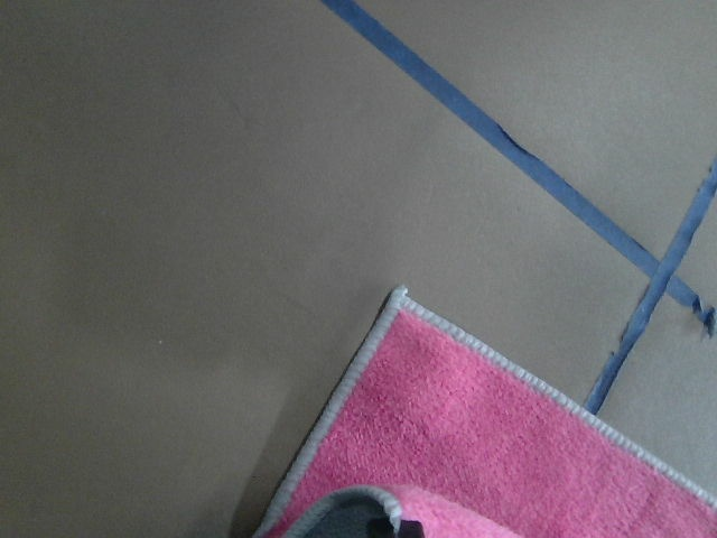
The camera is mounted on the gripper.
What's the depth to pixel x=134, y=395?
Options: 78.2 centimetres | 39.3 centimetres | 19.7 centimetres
19.7 centimetres
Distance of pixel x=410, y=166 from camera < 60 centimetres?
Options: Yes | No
Yes
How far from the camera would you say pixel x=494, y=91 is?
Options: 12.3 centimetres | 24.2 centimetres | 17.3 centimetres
24.2 centimetres
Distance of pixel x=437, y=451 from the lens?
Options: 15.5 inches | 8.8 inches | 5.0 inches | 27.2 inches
8.8 inches
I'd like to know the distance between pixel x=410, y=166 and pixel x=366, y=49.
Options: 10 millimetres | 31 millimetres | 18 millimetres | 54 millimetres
54 millimetres
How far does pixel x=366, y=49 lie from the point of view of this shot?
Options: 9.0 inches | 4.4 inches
9.0 inches
